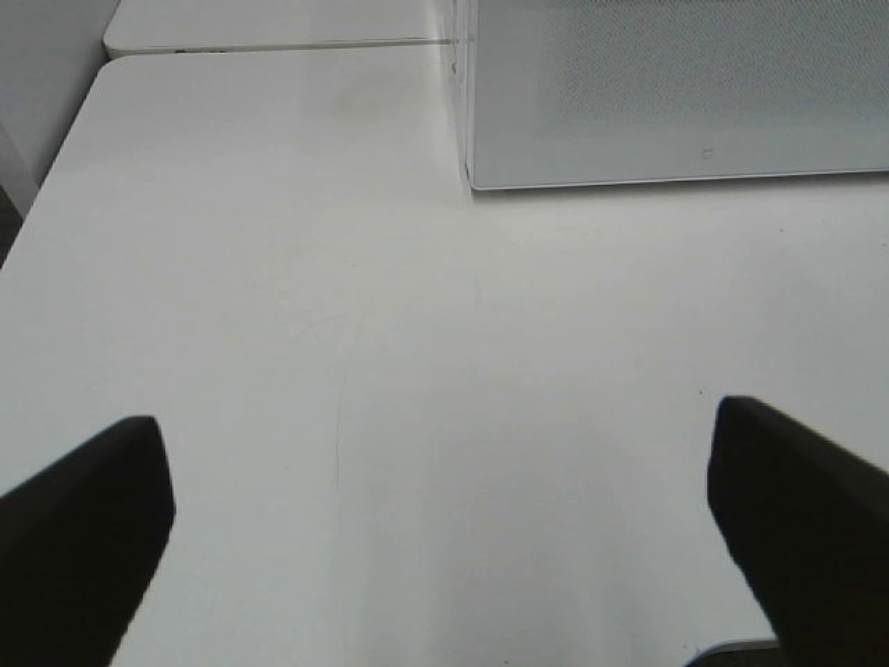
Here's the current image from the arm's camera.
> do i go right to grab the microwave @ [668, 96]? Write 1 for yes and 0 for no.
1
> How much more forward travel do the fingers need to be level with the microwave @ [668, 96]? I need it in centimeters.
39.0
